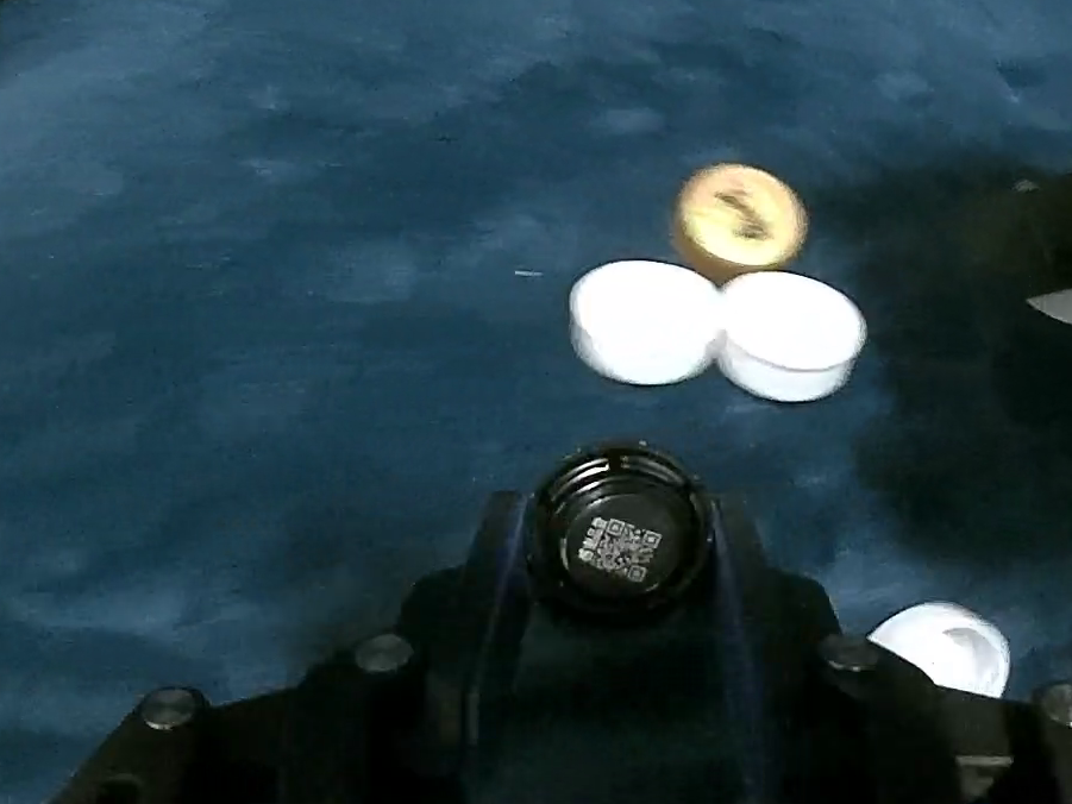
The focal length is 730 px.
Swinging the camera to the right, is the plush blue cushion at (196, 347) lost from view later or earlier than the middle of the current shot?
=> earlier
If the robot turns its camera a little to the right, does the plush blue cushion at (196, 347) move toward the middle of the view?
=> no
